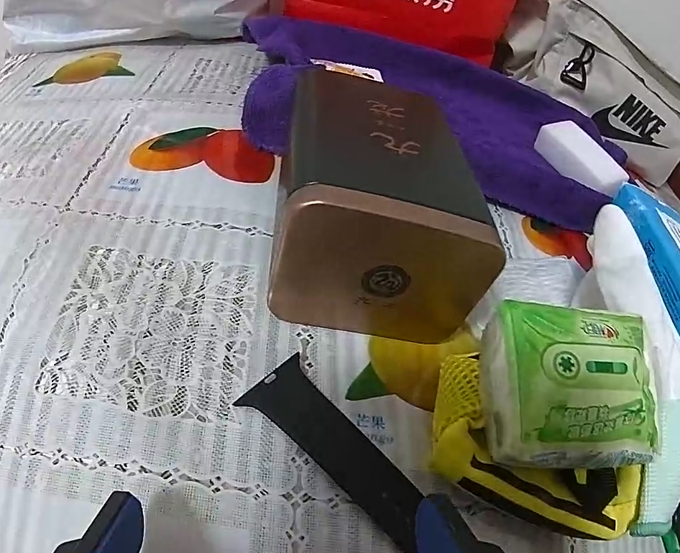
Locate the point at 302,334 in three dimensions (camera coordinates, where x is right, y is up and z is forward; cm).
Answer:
(-1.5, -2.3, 17.5)

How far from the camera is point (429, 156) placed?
0.174 metres

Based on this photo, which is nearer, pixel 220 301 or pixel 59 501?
pixel 59 501

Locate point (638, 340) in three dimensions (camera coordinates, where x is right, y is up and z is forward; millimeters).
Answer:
(112, -16, 137)

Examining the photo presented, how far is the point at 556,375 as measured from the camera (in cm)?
12.8

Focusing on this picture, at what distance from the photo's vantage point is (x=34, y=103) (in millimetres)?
256

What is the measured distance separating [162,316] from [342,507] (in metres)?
0.099

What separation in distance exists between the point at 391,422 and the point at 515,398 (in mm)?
50

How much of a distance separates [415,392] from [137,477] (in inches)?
4.33

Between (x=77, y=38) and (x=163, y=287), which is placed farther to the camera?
(x=77, y=38)

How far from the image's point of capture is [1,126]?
231mm

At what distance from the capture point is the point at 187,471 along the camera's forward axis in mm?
125

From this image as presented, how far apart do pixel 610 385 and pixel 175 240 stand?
0.184m

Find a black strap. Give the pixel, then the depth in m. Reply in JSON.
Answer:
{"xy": [343, 451], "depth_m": 0.144}

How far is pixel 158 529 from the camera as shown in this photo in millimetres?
109

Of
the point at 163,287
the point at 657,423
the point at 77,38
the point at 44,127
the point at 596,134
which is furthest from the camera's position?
the point at 596,134

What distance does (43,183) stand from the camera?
0.652ft

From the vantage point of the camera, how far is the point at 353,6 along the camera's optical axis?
0.395 meters
